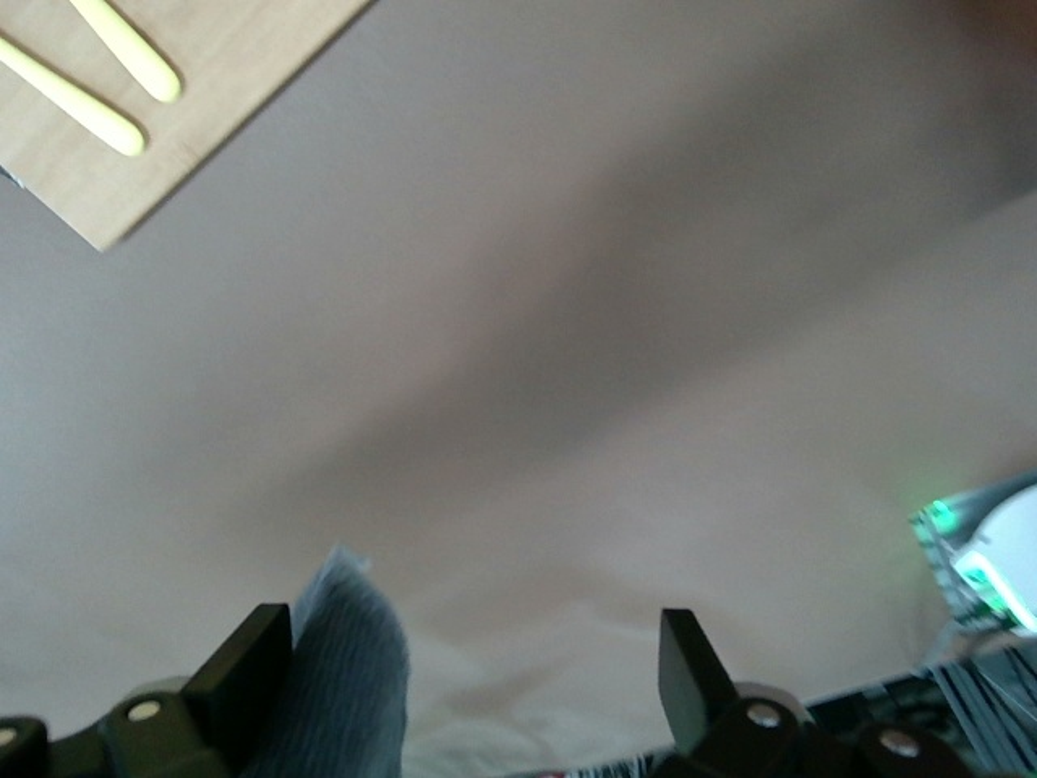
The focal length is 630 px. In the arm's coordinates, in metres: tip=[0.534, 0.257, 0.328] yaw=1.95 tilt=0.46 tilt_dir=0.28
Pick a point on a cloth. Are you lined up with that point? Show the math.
Cloth: at (350, 689)
Spot straight below the gripper: (524, 220)
Offset right in the picture ≈ -0.027 m
Offset up in the picture ≈ 0.004 m
Picture right, in the arm's axes = (cos(yaw), sin(yaw)) = (cos(1.95), sin(1.95)) = (-0.370, 0.929)
Picture up, in the arm's axes = (-sin(yaw), cos(yaw)) = (-0.929, -0.370)
Move = offset right * picture right + offset up * picture up = -0.027 * (-0.370, 0.929) + 0.004 * (-0.929, -0.370) = (0.006, -0.027) m
New position = tip + move = (0.534, 0.257) + (0.006, -0.027) = (0.540, 0.230) m
Distance to move = sqrt(0.006^2 + (-0.027)^2) = 0.028 m
Lined up (within 0.02 m)? 0.028 >= 0.02, so no
